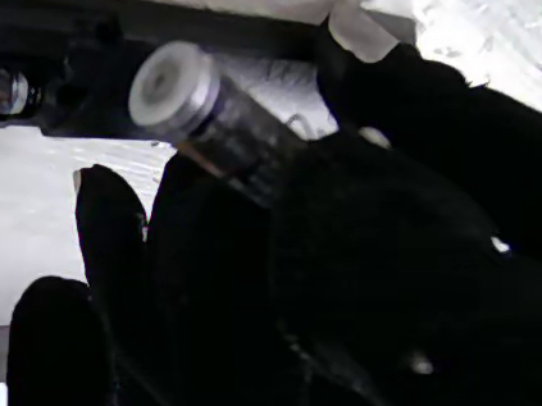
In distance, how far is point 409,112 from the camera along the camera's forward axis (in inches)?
6.26

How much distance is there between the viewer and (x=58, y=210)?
268 mm

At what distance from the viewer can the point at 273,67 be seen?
0.162 m

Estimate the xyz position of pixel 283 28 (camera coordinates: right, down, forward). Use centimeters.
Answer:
(0.1, -3.8, 16.3)

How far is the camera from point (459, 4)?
0.181 m

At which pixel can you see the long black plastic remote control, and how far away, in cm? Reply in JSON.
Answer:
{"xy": [9, 69], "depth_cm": 12.7}

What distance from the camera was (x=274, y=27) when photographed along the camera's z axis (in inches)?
6.35

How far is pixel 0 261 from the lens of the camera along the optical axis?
0.331 metres

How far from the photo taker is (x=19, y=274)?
36.6 centimetres

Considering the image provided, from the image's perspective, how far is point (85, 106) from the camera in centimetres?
14.0

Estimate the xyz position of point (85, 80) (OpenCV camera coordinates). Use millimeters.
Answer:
(-36, -24, 134)
